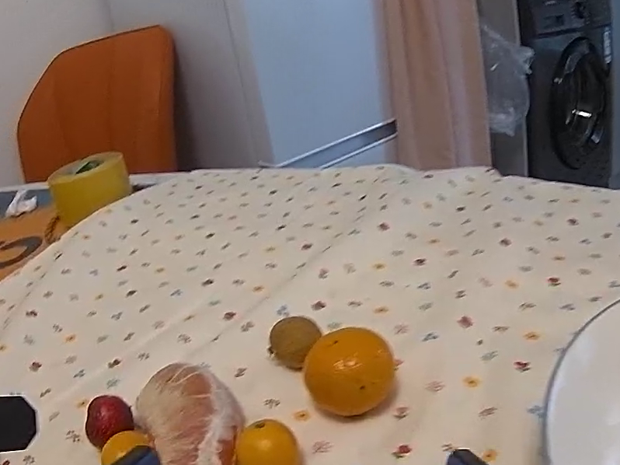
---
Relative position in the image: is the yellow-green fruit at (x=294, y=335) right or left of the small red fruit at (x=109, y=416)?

right

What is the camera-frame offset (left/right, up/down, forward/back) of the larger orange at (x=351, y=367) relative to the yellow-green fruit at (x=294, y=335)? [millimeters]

right 24 mm, down 12 mm, back 41 mm

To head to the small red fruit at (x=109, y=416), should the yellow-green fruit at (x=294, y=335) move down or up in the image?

down

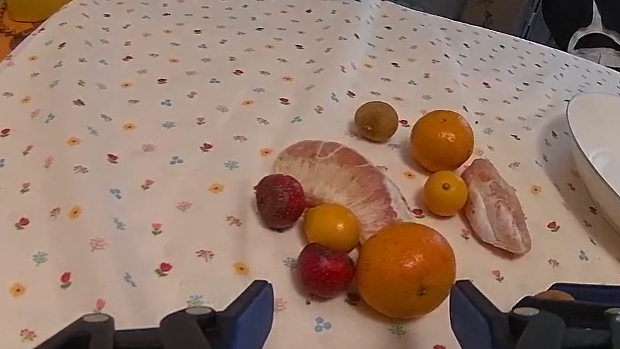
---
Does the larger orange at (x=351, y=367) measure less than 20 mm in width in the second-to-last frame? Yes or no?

no

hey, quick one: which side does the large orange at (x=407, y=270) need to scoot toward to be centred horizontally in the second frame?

left

